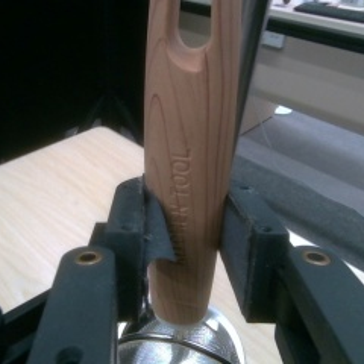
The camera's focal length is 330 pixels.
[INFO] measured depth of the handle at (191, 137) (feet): 0.3
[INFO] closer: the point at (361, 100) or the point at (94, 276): point at (94, 276)
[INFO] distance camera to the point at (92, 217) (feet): 1.7
